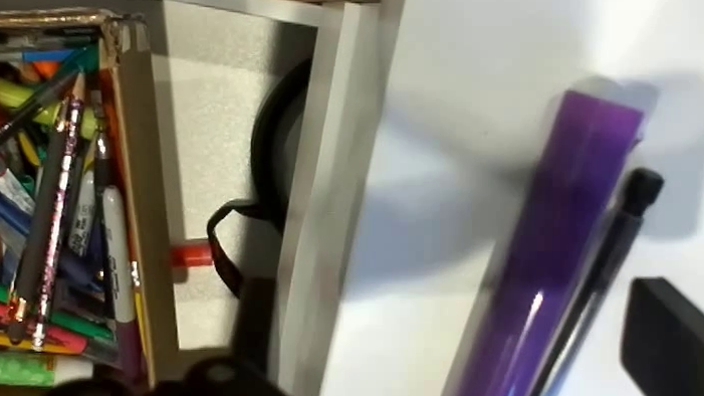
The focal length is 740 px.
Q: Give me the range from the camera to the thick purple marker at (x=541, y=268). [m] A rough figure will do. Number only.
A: 0.19
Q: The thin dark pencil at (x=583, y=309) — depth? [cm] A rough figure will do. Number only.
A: 20
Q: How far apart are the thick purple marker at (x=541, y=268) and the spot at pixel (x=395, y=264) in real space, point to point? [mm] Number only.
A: 37
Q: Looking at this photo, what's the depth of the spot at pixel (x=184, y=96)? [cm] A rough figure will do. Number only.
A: 58
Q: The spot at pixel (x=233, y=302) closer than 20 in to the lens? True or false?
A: false
